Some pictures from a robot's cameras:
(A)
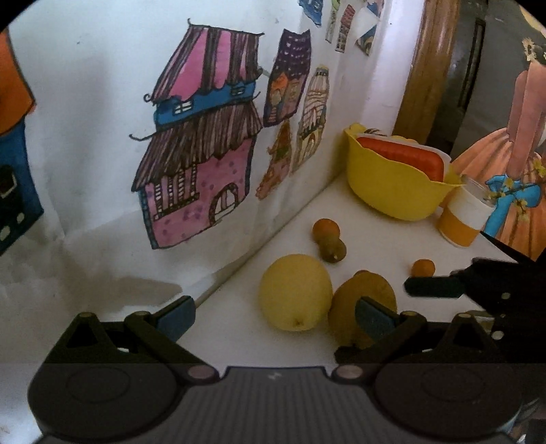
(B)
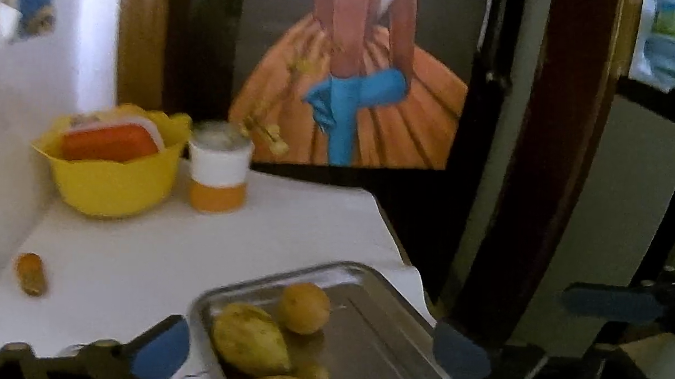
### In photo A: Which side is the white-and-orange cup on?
Right

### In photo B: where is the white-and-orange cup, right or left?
Left

